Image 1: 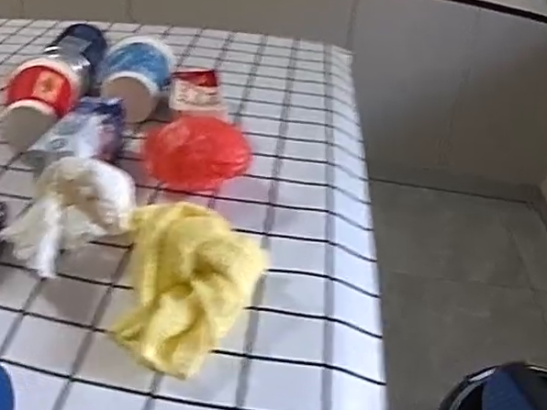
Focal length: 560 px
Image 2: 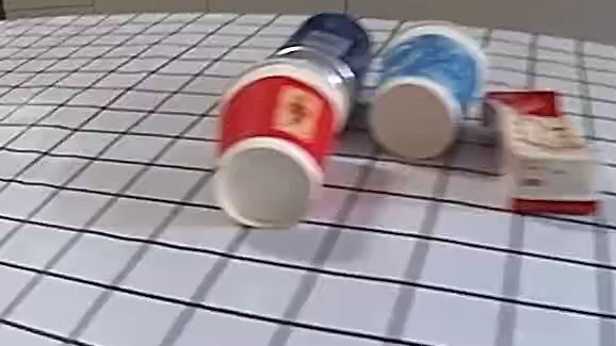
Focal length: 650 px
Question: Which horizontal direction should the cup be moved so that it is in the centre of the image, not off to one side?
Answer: left

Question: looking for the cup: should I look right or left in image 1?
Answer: left

